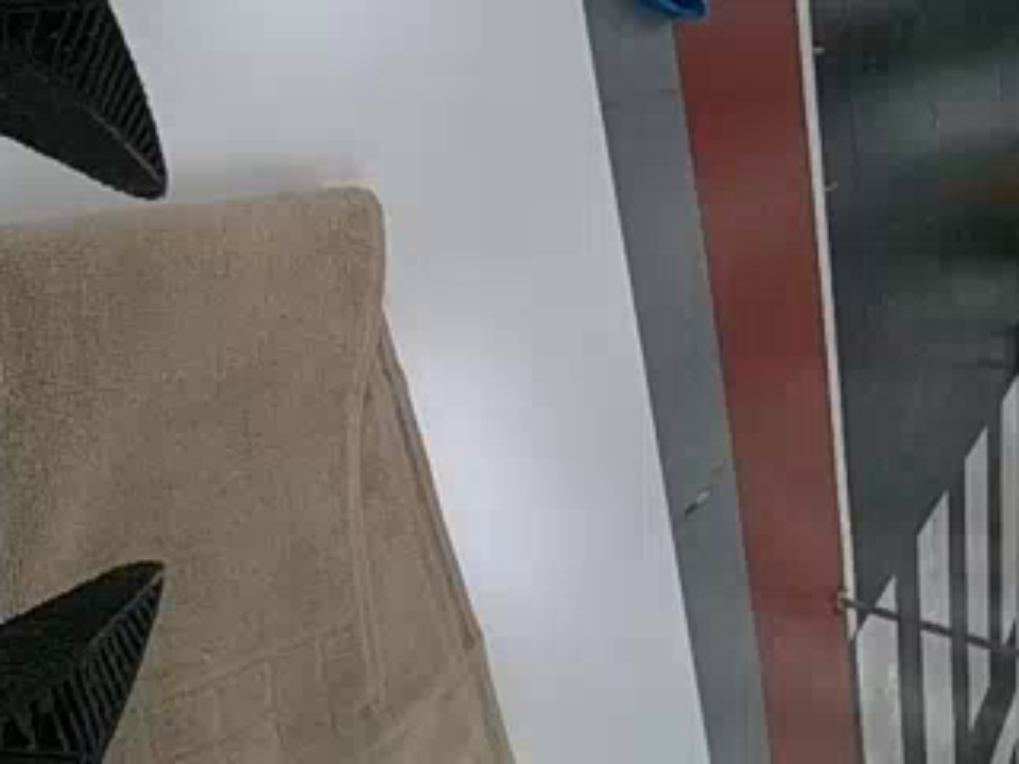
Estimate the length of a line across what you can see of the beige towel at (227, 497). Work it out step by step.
Physical size ≈ 20.7 cm
Opposite edges: (5, 534), (426, 465)
Size in pixels = √((426 − 5)² + (534 − 465)²) = 427 px
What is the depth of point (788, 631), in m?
2.777
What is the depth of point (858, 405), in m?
3.065
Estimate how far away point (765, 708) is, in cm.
270.0
